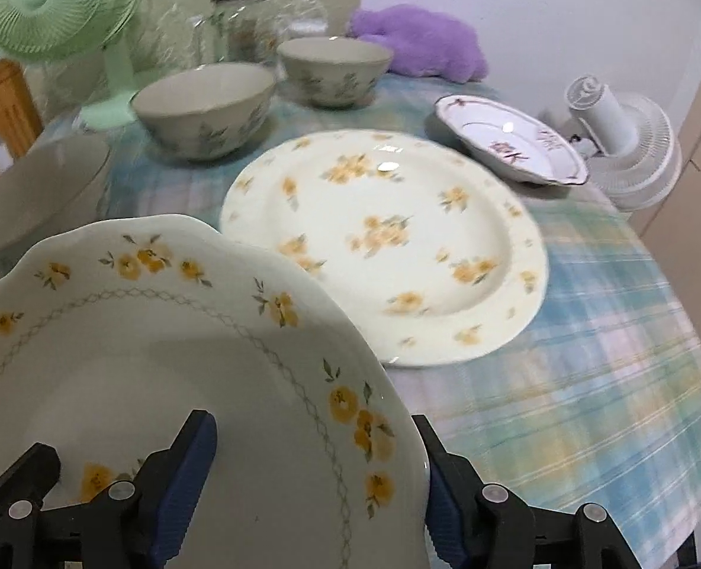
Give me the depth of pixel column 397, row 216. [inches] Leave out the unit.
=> 10.0
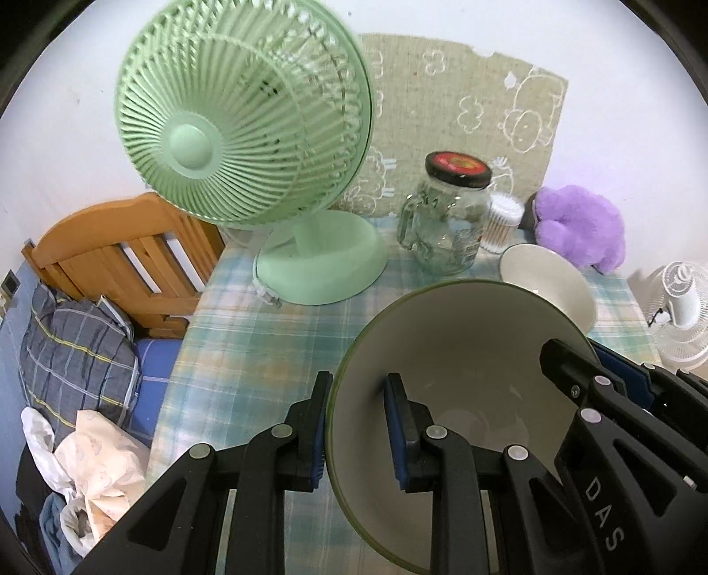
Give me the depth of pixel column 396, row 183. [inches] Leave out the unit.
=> 14.3
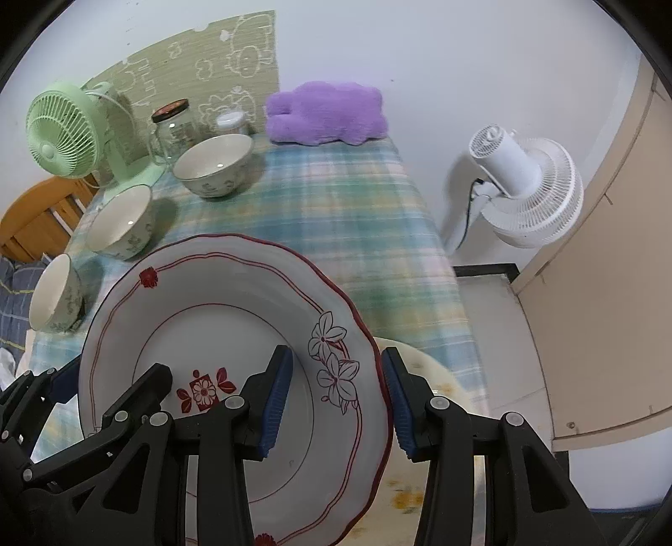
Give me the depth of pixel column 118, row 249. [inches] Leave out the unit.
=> 9.5
